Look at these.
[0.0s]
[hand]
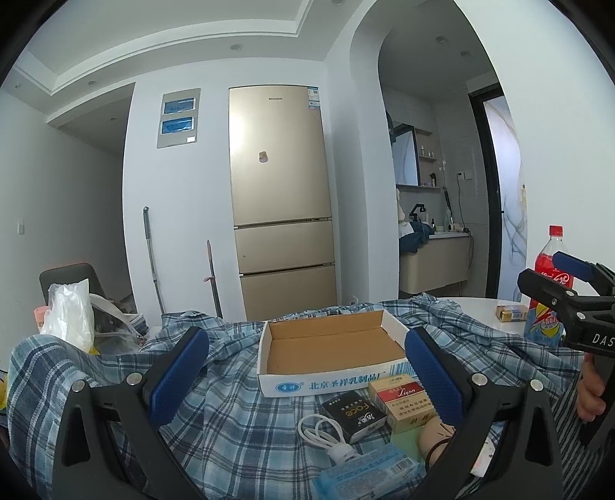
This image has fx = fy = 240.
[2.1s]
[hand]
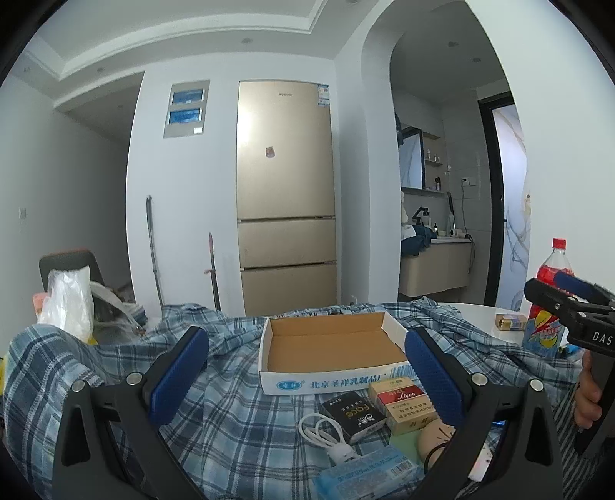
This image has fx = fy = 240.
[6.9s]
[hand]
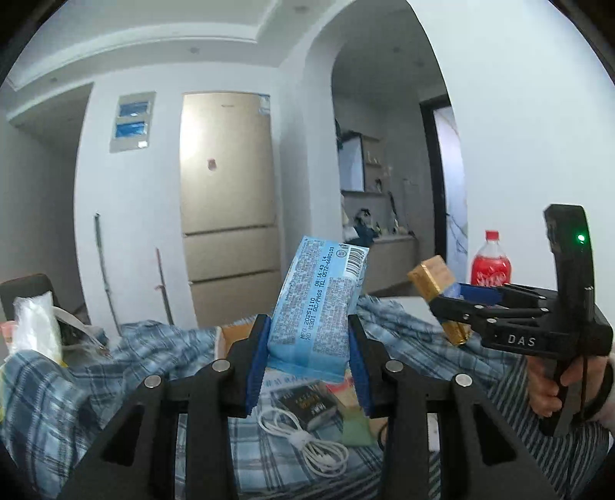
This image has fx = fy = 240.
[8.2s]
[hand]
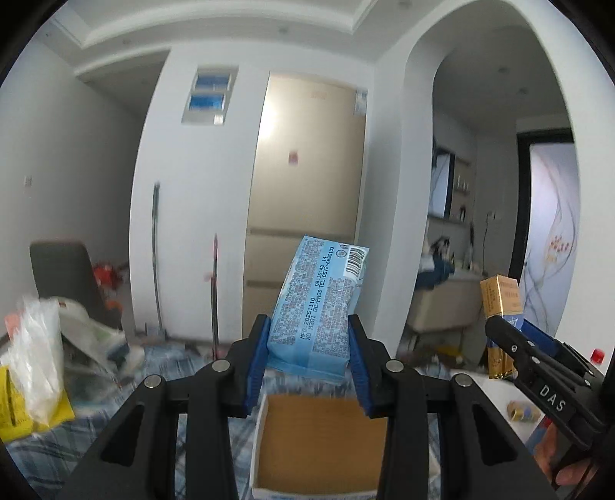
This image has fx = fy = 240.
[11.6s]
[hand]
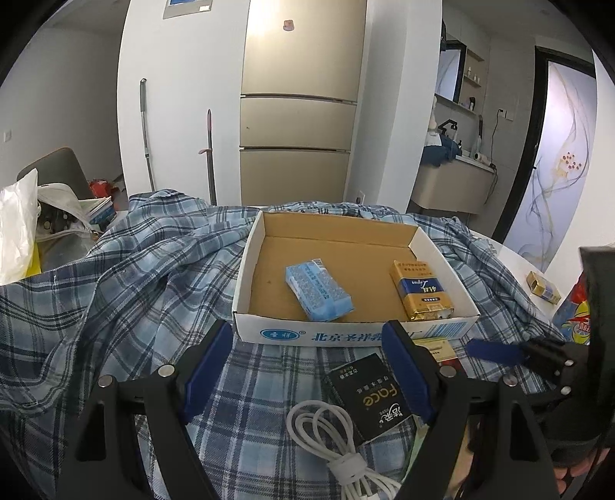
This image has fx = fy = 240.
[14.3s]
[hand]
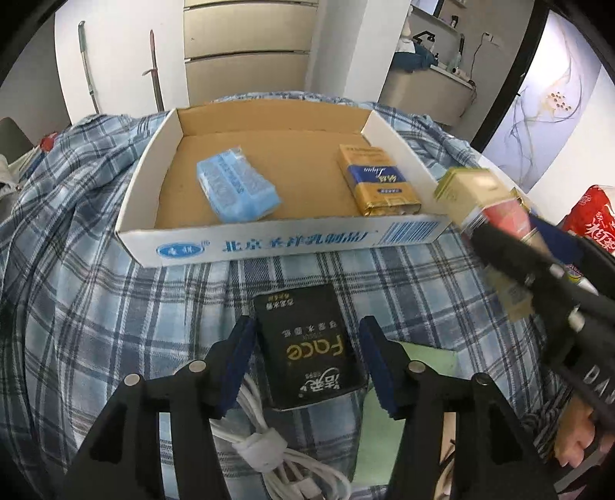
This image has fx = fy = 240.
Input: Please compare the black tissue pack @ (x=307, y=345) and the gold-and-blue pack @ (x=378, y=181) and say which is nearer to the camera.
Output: The black tissue pack.
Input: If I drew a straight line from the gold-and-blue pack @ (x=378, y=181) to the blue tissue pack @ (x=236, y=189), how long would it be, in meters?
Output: 0.12 m.
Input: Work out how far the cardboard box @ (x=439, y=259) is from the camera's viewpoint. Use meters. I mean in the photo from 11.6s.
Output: 0.28 m.
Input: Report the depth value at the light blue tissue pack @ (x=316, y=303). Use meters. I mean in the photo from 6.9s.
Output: 0.11 m.
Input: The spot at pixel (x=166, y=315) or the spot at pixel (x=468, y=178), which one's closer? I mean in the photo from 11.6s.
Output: The spot at pixel (x=166, y=315).
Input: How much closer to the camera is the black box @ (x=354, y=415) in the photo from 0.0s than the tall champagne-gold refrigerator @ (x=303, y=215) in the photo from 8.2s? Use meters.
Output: 0.86 m.
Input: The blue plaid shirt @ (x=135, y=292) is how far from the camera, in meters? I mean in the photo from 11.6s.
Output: 0.19 m.
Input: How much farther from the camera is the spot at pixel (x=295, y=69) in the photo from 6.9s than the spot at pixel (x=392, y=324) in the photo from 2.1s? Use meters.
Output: 0.96 m.
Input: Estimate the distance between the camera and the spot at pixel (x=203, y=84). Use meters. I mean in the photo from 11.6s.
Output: 1.05 m.
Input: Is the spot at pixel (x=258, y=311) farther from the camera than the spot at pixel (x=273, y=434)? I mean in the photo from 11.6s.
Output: Yes.
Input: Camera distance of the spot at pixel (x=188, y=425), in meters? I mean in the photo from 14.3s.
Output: 0.05 m.
